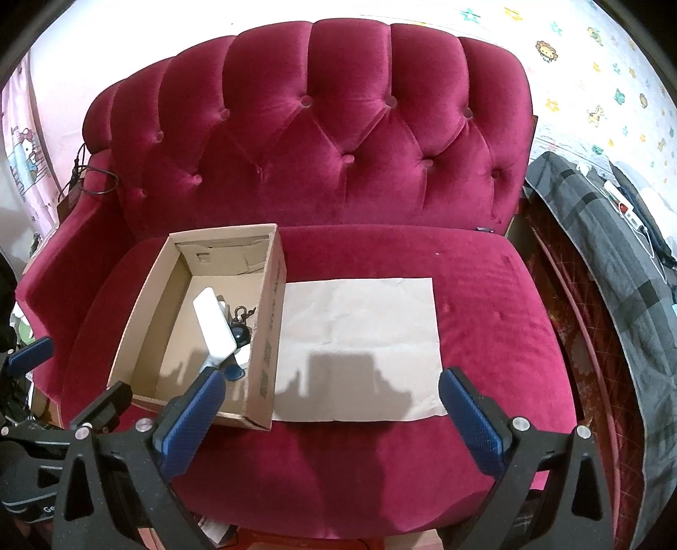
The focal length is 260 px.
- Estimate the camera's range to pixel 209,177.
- 51.2 cm
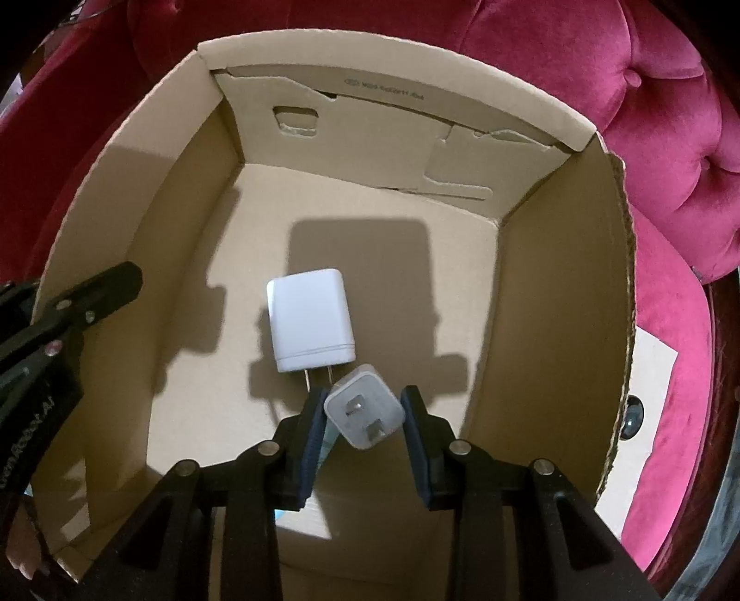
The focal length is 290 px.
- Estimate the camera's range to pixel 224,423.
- 15.5 cm
